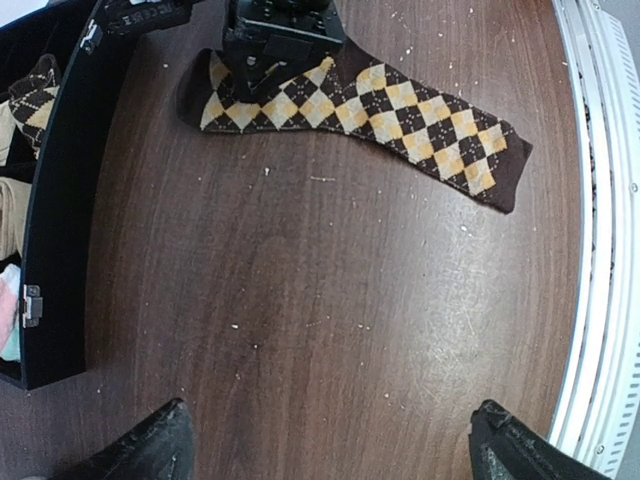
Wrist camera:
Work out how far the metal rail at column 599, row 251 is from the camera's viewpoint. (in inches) 9.8
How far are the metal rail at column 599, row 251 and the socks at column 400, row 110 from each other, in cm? 23.1
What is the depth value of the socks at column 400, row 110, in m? 0.255
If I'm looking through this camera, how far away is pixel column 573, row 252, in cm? 25.0
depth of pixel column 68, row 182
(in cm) 21.3
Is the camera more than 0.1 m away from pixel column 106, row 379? yes
